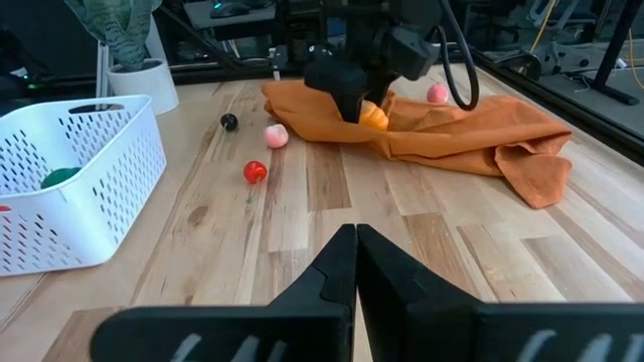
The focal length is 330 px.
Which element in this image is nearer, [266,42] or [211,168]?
[211,168]

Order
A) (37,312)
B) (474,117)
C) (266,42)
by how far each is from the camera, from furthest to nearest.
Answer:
(266,42) > (474,117) > (37,312)

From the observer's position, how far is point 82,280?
0.269 metres

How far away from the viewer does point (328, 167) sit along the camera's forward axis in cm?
38.9

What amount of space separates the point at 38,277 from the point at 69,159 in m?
0.183

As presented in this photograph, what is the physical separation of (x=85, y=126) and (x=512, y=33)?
492.2cm

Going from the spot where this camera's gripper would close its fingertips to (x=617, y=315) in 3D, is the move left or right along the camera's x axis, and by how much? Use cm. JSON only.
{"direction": "right", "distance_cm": 2.1}

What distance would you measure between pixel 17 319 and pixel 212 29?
994 millimetres

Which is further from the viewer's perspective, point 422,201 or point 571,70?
point 571,70

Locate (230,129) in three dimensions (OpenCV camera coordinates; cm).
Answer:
(-14.0, -7.9, 49.3)

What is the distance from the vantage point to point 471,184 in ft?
1.128

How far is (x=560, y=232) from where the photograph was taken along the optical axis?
0.281m

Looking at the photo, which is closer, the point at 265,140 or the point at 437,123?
the point at 437,123

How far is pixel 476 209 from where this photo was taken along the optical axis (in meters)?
0.311

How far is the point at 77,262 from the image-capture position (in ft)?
0.895

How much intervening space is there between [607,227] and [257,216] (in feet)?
1.034

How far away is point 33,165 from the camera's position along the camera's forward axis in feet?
1.195

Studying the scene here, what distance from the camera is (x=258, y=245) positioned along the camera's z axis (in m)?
0.291

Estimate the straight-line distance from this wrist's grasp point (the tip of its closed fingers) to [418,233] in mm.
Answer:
199

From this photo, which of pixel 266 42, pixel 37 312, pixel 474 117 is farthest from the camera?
pixel 266 42

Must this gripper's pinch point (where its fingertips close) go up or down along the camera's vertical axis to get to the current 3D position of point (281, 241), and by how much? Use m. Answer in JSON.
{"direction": "down", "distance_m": 0.036}

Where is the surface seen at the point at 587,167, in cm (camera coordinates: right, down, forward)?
(29.0, -1.5, 35.6)

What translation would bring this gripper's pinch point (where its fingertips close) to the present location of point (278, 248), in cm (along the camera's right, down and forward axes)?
(-5.0, 4.0, 17.8)

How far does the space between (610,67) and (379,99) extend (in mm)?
4175

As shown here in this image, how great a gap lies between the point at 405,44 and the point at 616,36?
4182mm

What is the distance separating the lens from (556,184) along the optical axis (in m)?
0.311

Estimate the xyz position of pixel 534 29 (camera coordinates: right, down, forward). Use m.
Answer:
(2.414, -1.739, 3.704)
